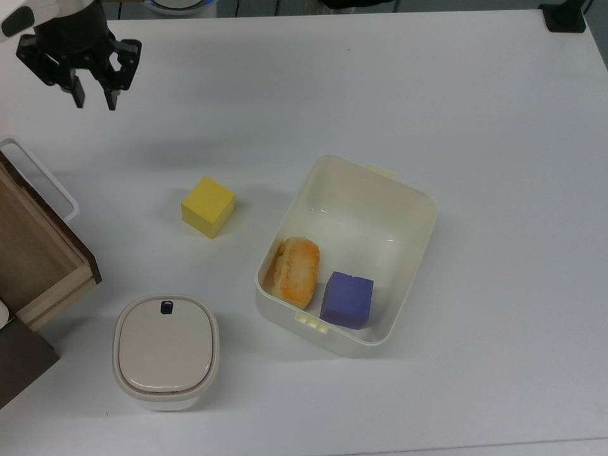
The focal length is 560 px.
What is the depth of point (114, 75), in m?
0.659
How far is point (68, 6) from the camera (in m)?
0.513
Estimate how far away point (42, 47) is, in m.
0.608
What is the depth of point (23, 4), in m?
0.490
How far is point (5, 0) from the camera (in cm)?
48.9
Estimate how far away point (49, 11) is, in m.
0.508
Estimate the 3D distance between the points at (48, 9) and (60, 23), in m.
0.031
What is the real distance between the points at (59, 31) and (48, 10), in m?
0.040
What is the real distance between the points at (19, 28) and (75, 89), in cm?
17.2
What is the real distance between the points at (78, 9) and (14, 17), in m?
0.058
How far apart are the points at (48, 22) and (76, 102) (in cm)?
16.2
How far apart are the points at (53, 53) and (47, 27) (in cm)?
7.2
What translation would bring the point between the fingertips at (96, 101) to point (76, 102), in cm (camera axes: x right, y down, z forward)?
-2.1, 0.4, -1.4
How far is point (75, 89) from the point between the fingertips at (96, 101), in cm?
3.5
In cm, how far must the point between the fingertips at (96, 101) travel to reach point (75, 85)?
3.7
